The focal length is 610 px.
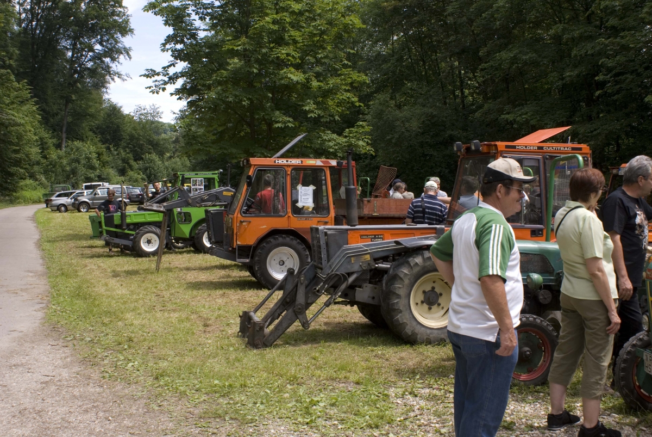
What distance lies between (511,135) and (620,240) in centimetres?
2305

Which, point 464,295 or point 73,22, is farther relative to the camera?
point 73,22

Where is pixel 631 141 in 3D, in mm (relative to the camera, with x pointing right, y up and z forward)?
(9782, 2452, 19578)

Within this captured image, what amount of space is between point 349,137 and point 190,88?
224 inches

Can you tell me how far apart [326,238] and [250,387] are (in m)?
2.42

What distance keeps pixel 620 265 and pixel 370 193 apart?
2352 cm

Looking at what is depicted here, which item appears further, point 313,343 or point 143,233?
point 143,233

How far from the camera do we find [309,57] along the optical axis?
2027cm

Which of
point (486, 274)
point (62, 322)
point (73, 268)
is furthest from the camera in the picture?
point (73, 268)

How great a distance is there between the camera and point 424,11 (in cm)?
3091

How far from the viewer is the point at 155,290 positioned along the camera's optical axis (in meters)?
10.9

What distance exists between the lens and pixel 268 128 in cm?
2011

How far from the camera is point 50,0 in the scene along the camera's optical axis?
66000 millimetres

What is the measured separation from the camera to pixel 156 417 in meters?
4.83

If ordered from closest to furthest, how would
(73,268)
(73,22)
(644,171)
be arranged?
(644,171) < (73,268) < (73,22)

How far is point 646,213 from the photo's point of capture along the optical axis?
498 centimetres

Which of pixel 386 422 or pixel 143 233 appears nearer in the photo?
pixel 386 422

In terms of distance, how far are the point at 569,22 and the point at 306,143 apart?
400 inches

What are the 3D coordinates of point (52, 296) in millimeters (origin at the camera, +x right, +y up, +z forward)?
(-4742, -1347, 10602)

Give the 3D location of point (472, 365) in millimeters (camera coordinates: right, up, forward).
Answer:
(719, -720, 2992)

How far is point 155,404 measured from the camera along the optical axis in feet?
16.8

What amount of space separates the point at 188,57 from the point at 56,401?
1633 cm

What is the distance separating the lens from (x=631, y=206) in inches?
182
